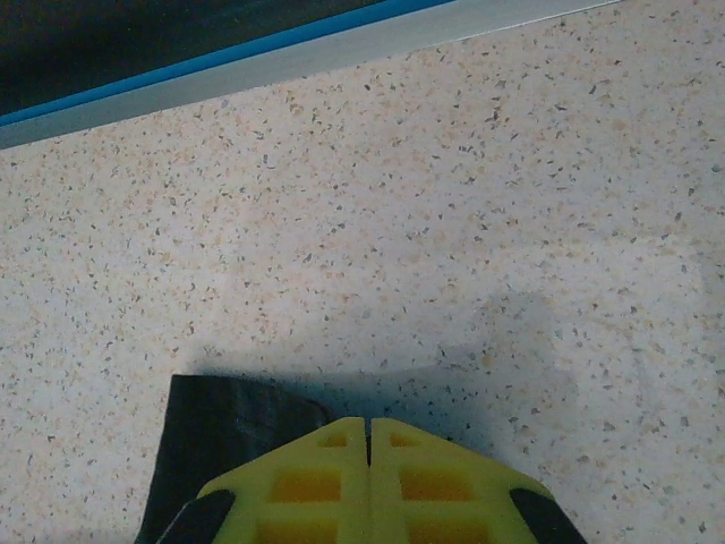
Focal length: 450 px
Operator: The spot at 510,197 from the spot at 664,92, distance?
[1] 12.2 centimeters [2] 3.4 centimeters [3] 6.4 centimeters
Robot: [3]
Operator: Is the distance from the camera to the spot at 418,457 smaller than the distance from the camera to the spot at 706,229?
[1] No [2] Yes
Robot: [2]
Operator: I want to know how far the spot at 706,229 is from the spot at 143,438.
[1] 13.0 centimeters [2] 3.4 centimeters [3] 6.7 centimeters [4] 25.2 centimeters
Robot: [4]
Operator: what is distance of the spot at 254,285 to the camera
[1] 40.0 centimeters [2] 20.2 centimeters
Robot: [2]
